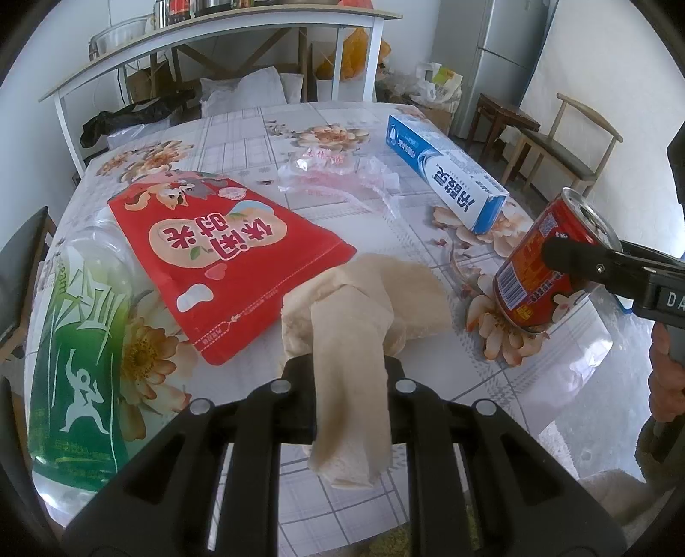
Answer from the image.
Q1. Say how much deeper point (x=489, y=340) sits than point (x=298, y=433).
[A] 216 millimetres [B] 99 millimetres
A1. B

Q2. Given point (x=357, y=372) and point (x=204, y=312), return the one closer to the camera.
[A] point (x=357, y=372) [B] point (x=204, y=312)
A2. A

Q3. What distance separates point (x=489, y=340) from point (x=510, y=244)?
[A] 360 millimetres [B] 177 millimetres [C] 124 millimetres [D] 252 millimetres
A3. C

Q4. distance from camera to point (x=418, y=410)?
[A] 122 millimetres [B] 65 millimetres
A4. B

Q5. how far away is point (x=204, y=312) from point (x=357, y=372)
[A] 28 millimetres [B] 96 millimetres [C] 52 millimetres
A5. B

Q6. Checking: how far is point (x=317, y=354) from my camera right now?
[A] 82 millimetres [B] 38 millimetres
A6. A

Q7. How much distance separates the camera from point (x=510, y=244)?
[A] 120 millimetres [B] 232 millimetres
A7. B

